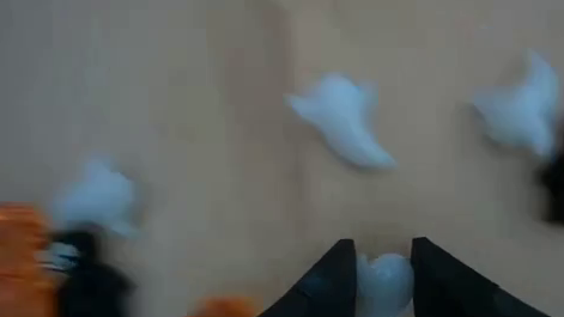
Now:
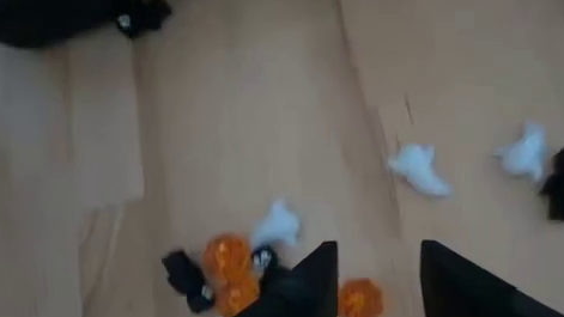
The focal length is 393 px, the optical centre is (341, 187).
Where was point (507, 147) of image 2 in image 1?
[493, 96]
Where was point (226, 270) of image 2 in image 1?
[2, 268]
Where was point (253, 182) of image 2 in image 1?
[73, 120]
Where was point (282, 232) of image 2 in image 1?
[103, 209]
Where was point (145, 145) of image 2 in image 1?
out of view
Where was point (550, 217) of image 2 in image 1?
[551, 217]
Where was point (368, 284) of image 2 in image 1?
[238, 305]
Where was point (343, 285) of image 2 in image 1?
[198, 307]
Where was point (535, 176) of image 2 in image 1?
[537, 147]
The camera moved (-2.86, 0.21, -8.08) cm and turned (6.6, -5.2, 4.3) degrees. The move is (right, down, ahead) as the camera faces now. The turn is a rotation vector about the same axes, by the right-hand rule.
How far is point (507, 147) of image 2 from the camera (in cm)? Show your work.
Same point in image 1: (493, 96)
Lens distortion: small
With the camera's turn undone = (493, 96) rotated by (-6.6, 5.2, -4.3) degrees = (526, 127)
Parallax in y = 127 - 147 = -20 px
Pixels from centre = 127 - 187 = -60 px
Depth = (focal length * move down - pixels from centre * move ahead) / parallax = (393 * 0.21 - (-60) * (-8.08)) / (-20) = (82.53 - 484.8) / (-20) = -402.27 / (-20) = 20.1 cm
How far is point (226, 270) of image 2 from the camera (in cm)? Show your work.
Same point in image 1: (2, 268)
Lens distortion: small
With the camera's turn undone = (2, 268) rotated by (-6.6, 5.2, -4.3) degrees = (58, 332)
Parallax in x = 58 - 226 = -168 px
Pixels from centre = 58 - 341 = -283 px
Depth = (focal length * move right - pixels from centre * move ahead) / parallax = (393 * (-2.86) - (-283) * (-8.08)) / (-168) = (-1123.98 - 2286.64) / (-168) = -3410.62 / (-168) = 20.3 cm
